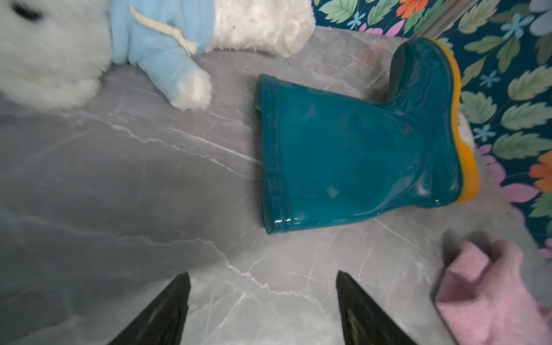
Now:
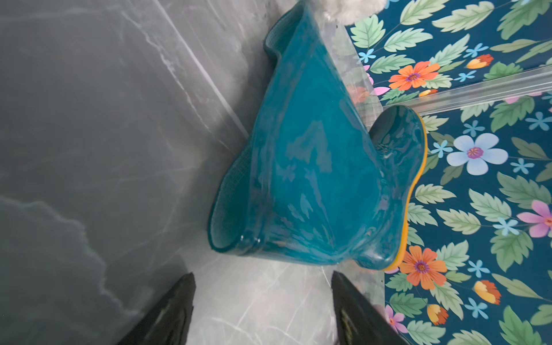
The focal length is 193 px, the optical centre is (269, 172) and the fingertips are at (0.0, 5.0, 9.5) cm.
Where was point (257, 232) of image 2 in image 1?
[284, 218]
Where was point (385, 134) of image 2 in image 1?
[400, 79]
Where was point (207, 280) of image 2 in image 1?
[277, 253]
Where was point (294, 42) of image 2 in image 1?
[264, 100]
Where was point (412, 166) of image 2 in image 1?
[444, 89]
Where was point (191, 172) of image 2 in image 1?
[244, 202]
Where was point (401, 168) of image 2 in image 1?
[426, 104]
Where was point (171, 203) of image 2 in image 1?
[241, 220]
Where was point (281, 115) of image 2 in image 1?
[277, 145]
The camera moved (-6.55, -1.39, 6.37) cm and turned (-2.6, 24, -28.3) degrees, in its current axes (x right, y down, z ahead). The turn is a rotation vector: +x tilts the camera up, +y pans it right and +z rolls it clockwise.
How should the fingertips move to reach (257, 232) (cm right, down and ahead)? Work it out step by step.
Same point in image 1: (284, 218)
Lens distortion: small
With the camera's turn undone = (284, 218) rotated by (2.6, -24, 28.3) degrees = (180, 193)
Disparity in x = 180 - 257 = -77 px
Pixels from centre = 180 - 269 = -89 px
Depth = (focal length * move right - pixels from centre * move ahead) / disparity = (193 * (-6.55) - (-89) * 6.37) / (-77) = (-1264.15 - (-566.93)) / (-77) = -697.22 / (-77) = 9.1 cm
Right of the camera ≈ -0.5 cm
Down from the camera ≈ 2.6 cm
Offset = (right, down, depth) - fingertips = (-0.5, 2.6, 9.1) - (0.0, 5.0, 9.5) = (-0.5, -2.4, -0.4) cm
Is that point where the fingertips would close? no
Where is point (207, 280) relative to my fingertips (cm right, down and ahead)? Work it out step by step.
Same point in image 1: (277, 253)
Lens distortion: small
With the camera's turn undone = (277, 253) rotated by (2.6, -24, 28.3) degrees = (153, 224)
Disparity in y = 224 - 280 = -56 px
Pixels from centre = 224 - 172 = 52 px
Depth = (focal length * move down - pixels from centre * move ahead) / disparity = (193 * (-1.39) - 52 * 6.37) / (-56) = (-268.27 - 331.24) / (-56) = -599.51 / (-56) = 10.7 cm
Right of the camera ≈ -3.4 cm
Down from the camera ≈ 5.6 cm
Offset = (right, down, depth) - fingertips = (-3.4, 5.6, 10.7) - (0.0, 5.0, 9.5) = (-3.4, 0.6, 1.2) cm
Is that point where the fingertips would close? maybe
